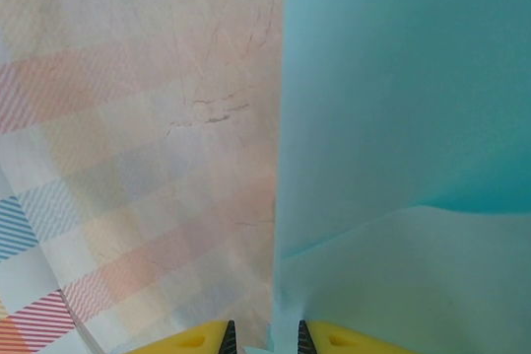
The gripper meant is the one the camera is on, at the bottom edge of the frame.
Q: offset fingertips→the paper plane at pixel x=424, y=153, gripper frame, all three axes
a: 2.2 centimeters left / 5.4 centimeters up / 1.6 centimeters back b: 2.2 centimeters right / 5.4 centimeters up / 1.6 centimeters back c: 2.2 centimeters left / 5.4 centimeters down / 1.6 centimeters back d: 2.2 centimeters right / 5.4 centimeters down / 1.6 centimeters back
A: b
